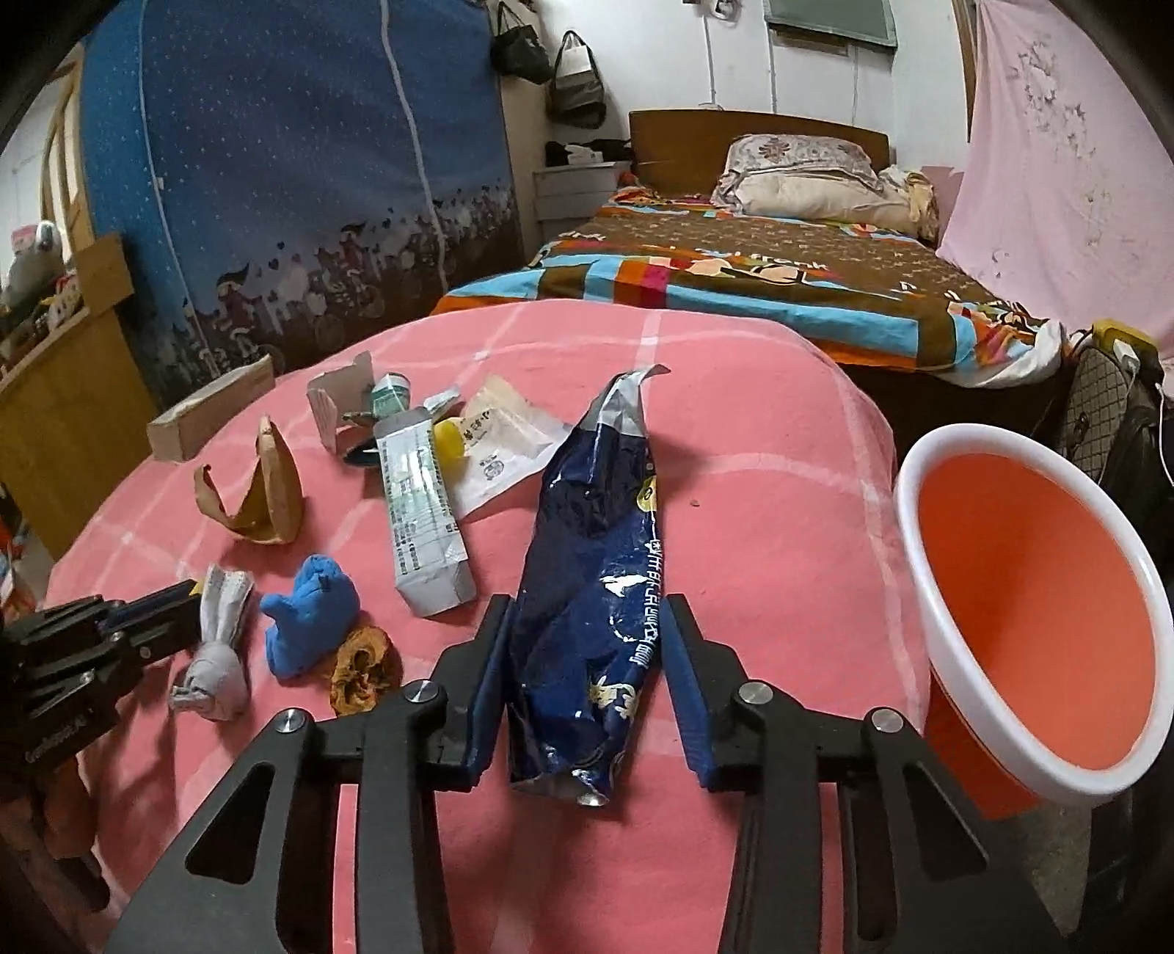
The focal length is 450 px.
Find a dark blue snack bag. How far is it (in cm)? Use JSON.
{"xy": [595, 580], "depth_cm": 11.7}
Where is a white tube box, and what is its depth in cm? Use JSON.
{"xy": [423, 507], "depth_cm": 12.9}
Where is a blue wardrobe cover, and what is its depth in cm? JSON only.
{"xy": [294, 169], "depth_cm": 61.3}
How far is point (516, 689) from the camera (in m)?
0.096
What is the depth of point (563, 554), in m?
0.123
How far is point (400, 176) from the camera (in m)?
0.907
